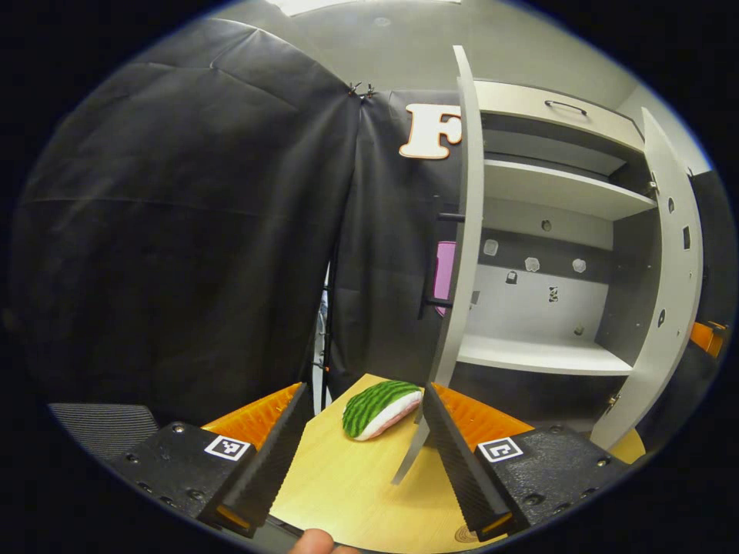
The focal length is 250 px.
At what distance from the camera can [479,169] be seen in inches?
7.24

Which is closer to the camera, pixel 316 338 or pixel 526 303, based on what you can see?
pixel 526 303

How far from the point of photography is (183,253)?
0.36 metres

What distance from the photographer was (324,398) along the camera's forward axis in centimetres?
91.1

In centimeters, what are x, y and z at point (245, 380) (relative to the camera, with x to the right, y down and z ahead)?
(-31.8, 29.9, 52.1)

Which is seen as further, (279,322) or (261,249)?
(279,322)

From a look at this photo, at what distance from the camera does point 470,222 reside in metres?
0.19

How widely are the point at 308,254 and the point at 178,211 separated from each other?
384 mm

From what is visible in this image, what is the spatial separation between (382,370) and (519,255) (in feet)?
2.17

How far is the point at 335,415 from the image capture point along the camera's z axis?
1.970 feet

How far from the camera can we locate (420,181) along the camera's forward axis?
2.499 ft

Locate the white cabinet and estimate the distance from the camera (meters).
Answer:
[546,358], 0.400 meters

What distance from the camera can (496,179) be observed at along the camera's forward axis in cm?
48.7

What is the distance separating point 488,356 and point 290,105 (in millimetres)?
842

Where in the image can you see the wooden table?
(354, 492)

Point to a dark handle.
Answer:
(563,106)

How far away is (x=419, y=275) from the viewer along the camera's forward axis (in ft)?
2.59

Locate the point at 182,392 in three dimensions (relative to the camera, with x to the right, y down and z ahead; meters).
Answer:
(-0.406, 0.283, 0.362)

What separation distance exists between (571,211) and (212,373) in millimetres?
1074

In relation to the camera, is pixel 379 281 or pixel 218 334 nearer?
pixel 218 334
